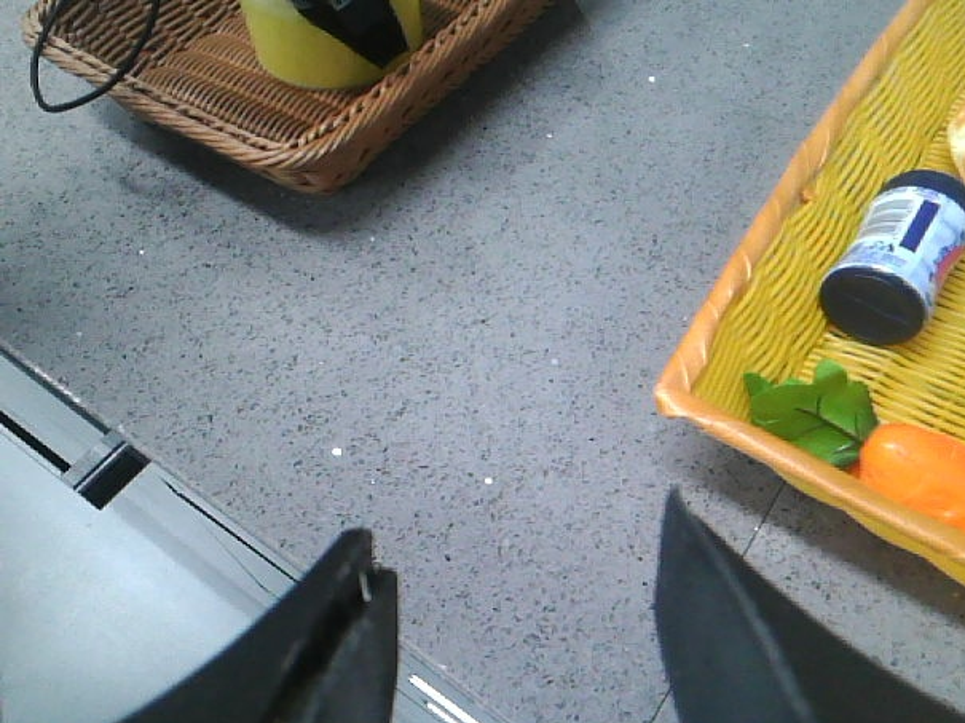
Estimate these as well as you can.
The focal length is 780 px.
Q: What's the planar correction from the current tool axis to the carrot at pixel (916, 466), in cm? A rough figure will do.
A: right by 15cm / down by 7cm
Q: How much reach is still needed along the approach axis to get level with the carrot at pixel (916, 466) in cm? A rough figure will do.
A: 17cm
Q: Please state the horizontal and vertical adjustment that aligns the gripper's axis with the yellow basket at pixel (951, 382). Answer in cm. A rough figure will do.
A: right by 20cm / down by 6cm
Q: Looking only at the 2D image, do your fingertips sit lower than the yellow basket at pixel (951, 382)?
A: yes
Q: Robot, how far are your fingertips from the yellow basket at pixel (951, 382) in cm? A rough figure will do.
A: 32cm
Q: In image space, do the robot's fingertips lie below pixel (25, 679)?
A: no
